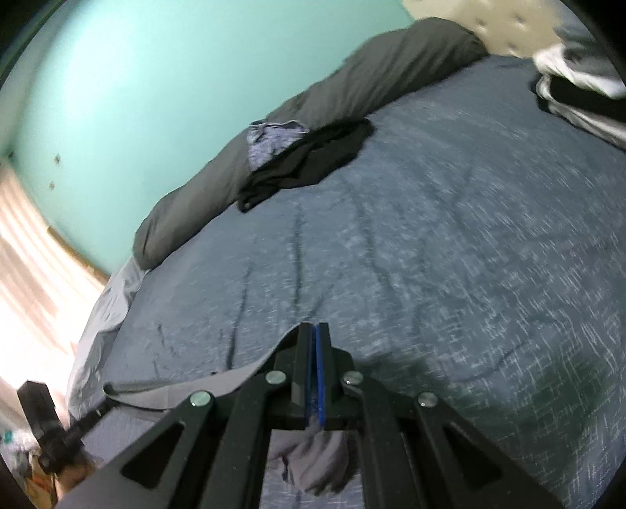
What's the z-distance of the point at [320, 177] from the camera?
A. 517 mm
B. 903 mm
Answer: A. 517 mm
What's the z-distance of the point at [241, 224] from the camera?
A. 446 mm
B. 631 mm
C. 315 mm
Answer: B. 631 mm
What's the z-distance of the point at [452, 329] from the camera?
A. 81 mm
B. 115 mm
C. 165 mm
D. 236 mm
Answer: C. 165 mm
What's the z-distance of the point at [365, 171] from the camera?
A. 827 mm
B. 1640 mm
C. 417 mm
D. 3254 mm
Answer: C. 417 mm
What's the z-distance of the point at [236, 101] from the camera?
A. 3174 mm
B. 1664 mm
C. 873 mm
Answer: C. 873 mm
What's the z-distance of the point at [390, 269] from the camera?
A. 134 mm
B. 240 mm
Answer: B. 240 mm
